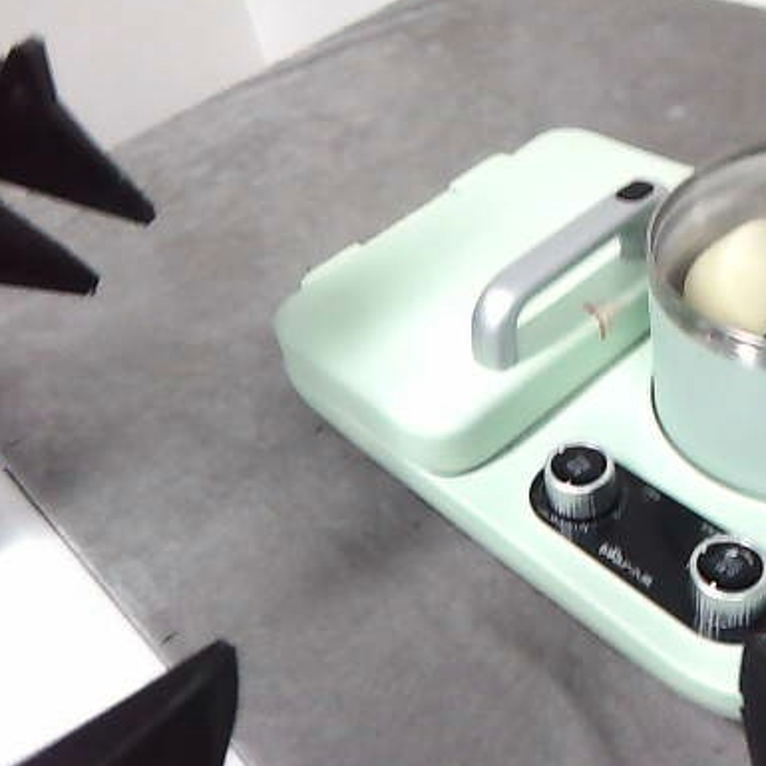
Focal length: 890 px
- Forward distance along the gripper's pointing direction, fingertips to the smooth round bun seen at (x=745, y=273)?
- Roughly 0.312 m.
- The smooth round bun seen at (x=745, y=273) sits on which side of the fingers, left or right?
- Right.
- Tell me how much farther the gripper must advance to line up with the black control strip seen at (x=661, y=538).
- Roughly 0.258 m.
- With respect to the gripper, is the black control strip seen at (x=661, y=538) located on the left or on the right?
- Right.
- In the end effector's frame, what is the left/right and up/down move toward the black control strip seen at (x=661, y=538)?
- Right 0.078 m / down 0.110 m.
